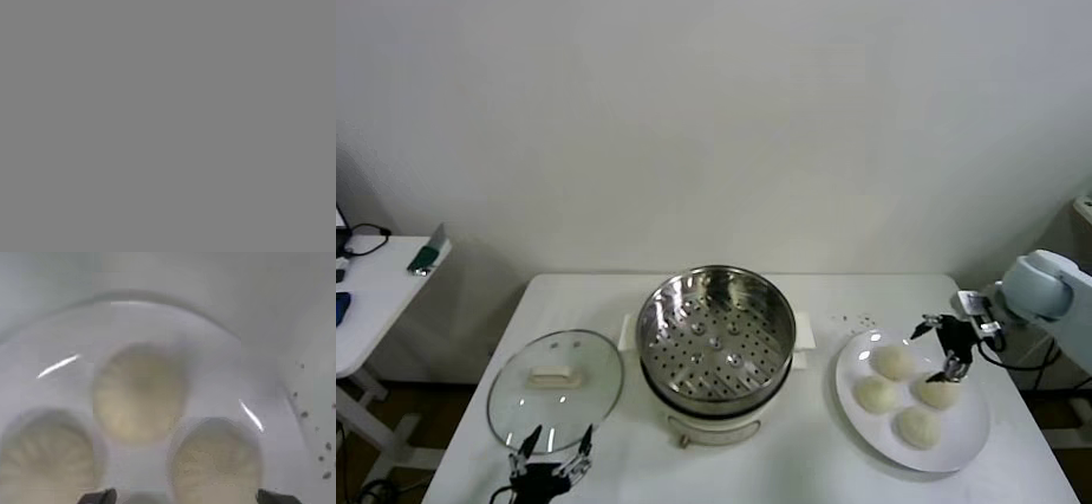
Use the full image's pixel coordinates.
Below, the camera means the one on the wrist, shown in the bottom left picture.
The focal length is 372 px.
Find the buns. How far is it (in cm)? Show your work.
Location: (138, 392)
Opposite edges: (125, 444), (152, 344)
Apparent span = sqrt((152 - 125)**2 + (444 - 344)**2) = 104 px
Physical span ~ 9.3 cm
Depth = focal length * physical span / apparent span = 372 * 9.3 / 104 = 33.3 cm
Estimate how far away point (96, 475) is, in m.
0.30
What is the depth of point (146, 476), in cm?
33.0
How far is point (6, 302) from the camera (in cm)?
33.1
